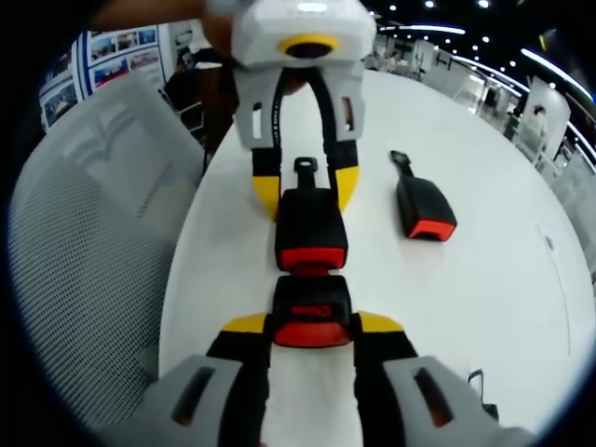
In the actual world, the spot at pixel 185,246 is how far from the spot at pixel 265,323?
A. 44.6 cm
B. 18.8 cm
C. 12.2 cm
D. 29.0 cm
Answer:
C
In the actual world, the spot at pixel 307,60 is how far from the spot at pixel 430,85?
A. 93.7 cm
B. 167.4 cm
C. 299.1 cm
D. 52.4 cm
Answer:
B
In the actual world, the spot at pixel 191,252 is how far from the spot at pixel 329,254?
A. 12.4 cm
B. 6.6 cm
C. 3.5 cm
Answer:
A
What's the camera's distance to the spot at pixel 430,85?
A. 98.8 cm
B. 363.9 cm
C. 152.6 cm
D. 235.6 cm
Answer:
A
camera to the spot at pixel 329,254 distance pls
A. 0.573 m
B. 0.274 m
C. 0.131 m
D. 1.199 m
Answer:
C
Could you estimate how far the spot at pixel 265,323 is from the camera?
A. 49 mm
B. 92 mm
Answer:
B
